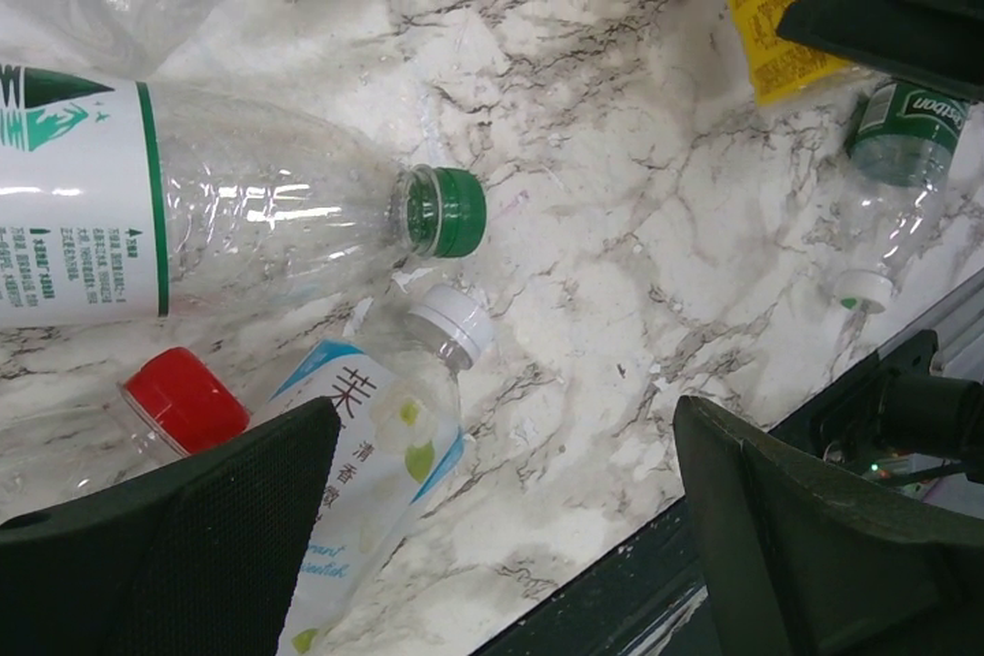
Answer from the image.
Question: gripper needs to line up with the green-capped bottle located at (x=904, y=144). which way should it move sideways, left or right?
Answer: right

Question: The red cap located at (x=175, y=390) doesn't move. Which way, right or left, does the green-capped bottle need to travel in the image to reach it?
Answer: left

Question: From the camera's point of view, does the green-capped bottle need to move closer or farther to get to the red cap located at (x=175, y=390)?
Answer: closer

Question: As the frame is displayed, does the red cap located at (x=175, y=390) sit down or up from the green-capped bottle?
Answer: down

